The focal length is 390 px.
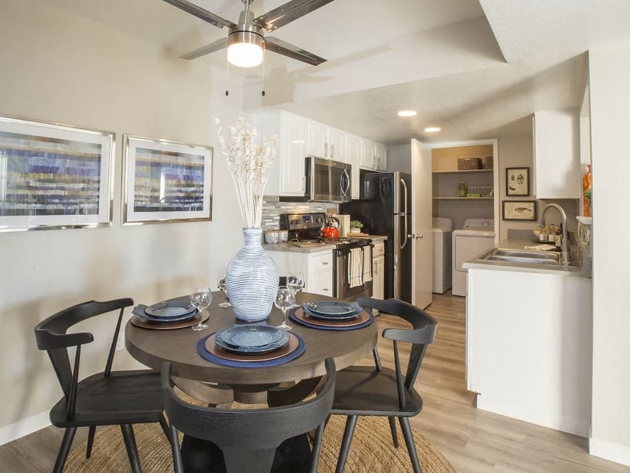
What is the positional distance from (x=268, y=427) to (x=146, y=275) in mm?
2258

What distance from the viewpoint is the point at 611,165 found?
6.26 feet

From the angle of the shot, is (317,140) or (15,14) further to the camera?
(317,140)

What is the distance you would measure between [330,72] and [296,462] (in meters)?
2.60

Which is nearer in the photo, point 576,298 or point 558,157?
point 576,298

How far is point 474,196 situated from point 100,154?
5.01 meters

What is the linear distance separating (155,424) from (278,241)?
201 cm

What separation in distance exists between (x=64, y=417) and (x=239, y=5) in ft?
7.12

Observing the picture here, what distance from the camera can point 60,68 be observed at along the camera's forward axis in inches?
93.1

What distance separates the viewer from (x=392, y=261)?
4604mm

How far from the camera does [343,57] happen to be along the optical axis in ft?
9.34

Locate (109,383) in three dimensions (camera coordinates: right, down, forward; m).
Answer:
(-0.91, 0.65, 1.76)

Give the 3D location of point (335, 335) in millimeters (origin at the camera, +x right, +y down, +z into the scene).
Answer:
(81, 387, 1518)

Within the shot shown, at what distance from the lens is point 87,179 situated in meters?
2.51

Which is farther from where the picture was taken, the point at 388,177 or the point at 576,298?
the point at 388,177

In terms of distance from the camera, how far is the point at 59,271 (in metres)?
2.41

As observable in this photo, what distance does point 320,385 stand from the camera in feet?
5.58

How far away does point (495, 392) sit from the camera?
2398 mm

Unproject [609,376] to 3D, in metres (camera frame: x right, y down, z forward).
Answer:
(1.50, 0.72, 1.93)

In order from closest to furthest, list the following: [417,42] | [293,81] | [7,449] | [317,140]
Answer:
[7,449]
[417,42]
[293,81]
[317,140]

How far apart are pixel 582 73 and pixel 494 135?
2372 mm

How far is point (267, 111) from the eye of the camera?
3517mm

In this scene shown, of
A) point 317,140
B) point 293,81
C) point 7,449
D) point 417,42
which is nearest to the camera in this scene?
point 7,449
